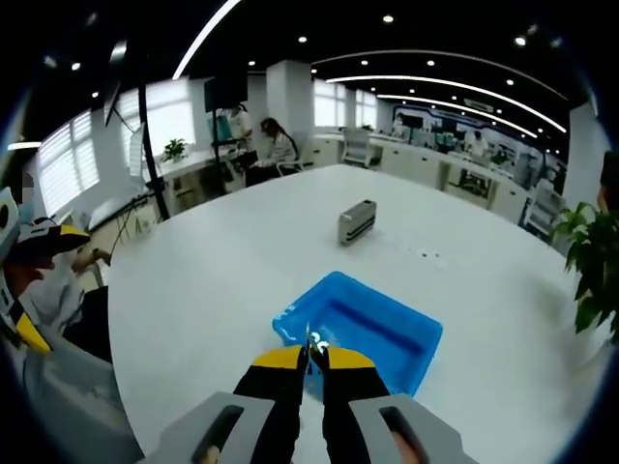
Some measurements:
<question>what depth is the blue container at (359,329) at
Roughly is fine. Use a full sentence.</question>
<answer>The distance between the lens and the blue container at (359,329) is 10 inches.</answer>
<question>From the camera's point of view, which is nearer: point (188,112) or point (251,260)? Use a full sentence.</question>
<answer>Looking at point (188,112) and point (251,260), the camera sits closer to point (251,260).</answer>
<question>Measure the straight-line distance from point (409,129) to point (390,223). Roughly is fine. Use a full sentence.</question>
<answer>Point (390,223) lies at a distance from point (409,129) of about 205 inches.</answer>
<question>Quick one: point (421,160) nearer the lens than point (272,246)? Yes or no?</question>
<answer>no</answer>
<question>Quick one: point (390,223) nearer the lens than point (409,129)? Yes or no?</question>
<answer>yes</answer>
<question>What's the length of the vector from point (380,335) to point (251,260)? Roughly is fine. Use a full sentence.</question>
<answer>The straight-line distance between point (380,335) and point (251,260) is 11 inches.</answer>
